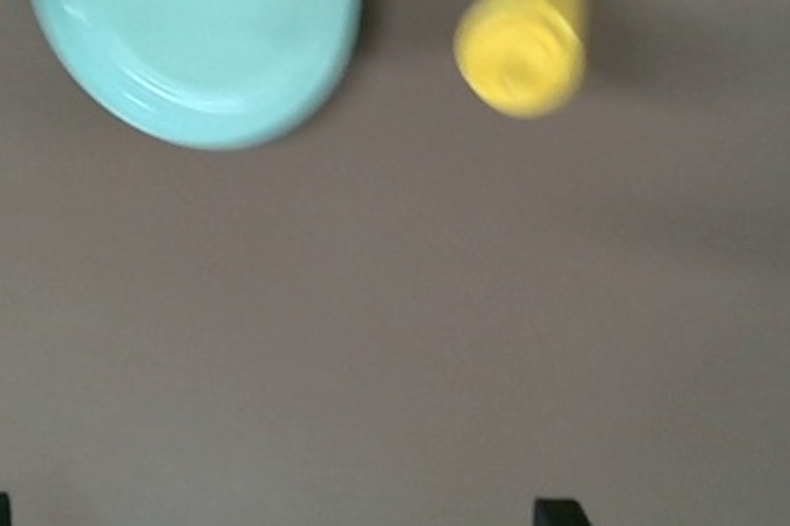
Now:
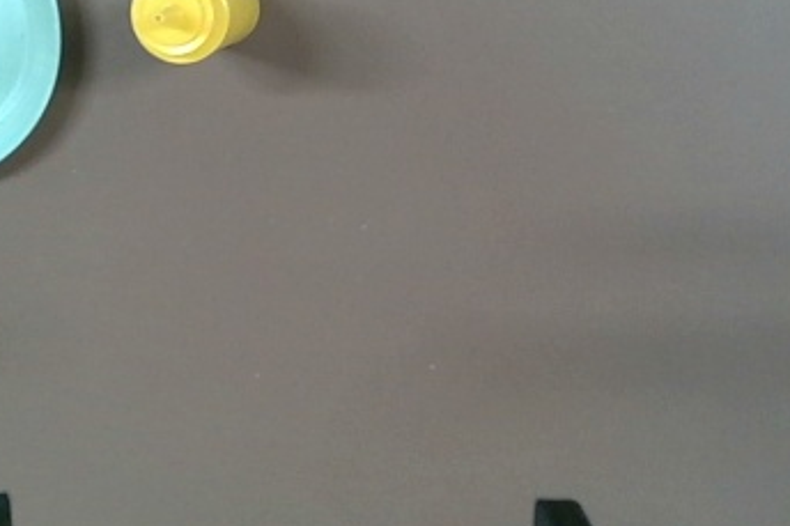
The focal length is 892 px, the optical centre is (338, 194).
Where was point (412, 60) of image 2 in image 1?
[755, 85]
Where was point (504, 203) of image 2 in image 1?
out of view
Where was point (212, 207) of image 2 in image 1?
[486, 206]
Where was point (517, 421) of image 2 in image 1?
[779, 479]
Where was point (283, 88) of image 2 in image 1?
[592, 93]
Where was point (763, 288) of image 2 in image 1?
out of view
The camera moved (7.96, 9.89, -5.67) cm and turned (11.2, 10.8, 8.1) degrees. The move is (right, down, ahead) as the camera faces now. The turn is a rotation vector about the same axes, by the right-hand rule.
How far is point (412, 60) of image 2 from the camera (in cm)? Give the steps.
In image 1: (755, 85)
Lens distortion: small
With the camera's turn undone = (755, 85) rotated by (-11.2, -10.8, -8.1) degrees = (556, 219)
Parallax in y = 219 - 60 = 159 px
Pixels from centre = 219 - 194 = 25 px
Depth = (focal length × move down - pixels from centre × move ahead) / parallax = (892 × 9.89 - 25 × (-5.67)) / 159 = (8821.88 - (-141.75)) / 159 = 8963.63 / 159 = 56.4 cm
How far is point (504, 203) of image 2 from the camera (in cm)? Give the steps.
In image 1: out of view, so can't triangulate
Depth by eye ≈ 58.5 cm
